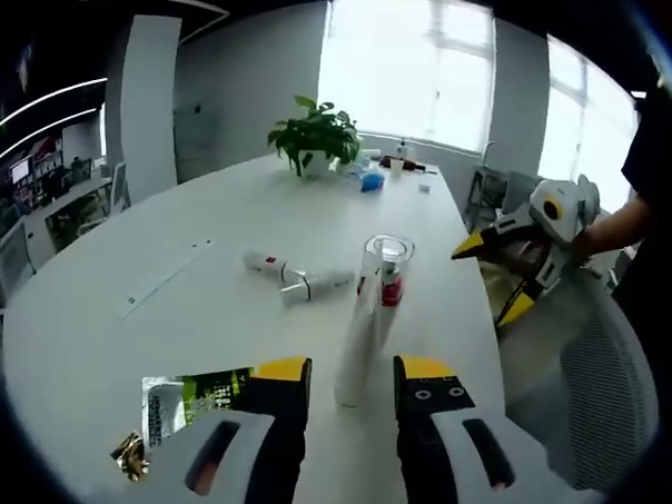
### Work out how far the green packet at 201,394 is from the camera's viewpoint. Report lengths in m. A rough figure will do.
0.2 m from the camera.

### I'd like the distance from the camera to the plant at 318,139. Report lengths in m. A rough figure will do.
Looks like 0.8 m.

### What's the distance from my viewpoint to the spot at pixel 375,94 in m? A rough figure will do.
Approximately 2.0 m.

